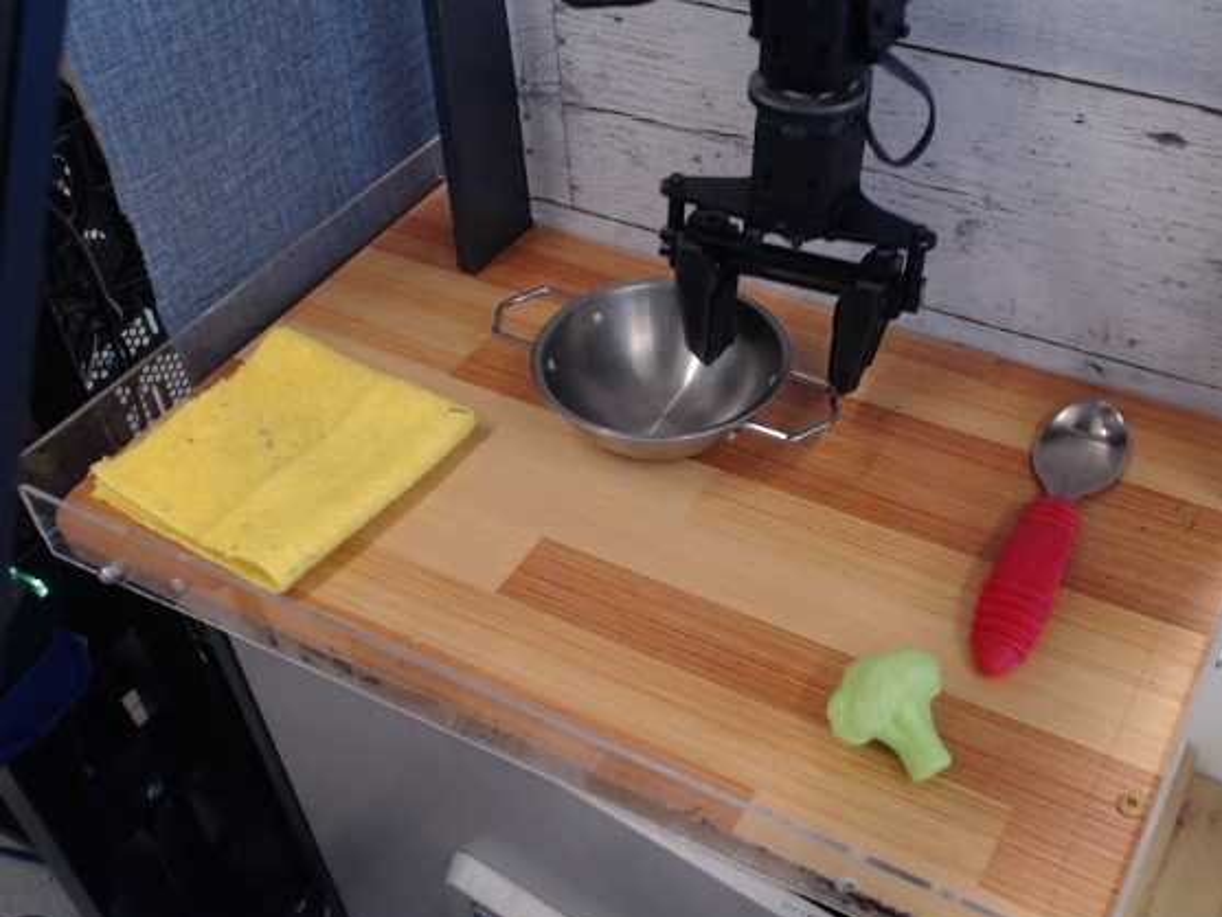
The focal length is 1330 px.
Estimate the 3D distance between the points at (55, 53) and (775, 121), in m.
0.32
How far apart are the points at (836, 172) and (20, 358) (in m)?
0.34
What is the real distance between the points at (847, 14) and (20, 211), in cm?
31.2
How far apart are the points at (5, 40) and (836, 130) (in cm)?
32.6
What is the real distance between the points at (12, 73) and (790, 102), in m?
0.32
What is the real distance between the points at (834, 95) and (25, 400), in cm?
32.0
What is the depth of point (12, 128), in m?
0.15
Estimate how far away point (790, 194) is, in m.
0.46
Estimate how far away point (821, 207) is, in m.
0.46
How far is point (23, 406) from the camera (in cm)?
16.8
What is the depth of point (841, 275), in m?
0.48
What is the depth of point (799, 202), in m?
0.46
